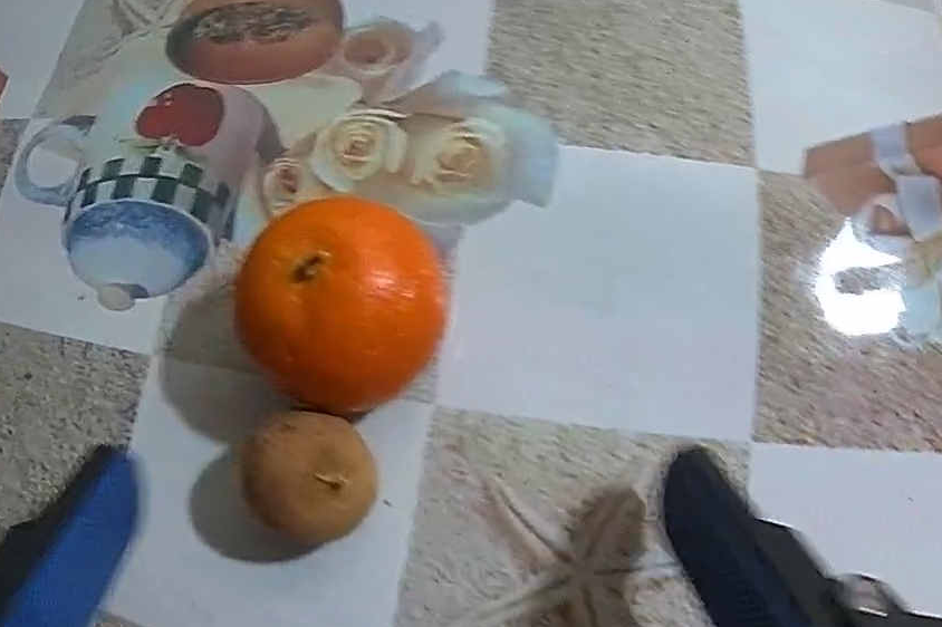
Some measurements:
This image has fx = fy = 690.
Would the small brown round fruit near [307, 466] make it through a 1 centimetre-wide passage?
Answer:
no
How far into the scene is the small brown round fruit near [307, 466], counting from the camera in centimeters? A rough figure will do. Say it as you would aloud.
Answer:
eleven centimetres
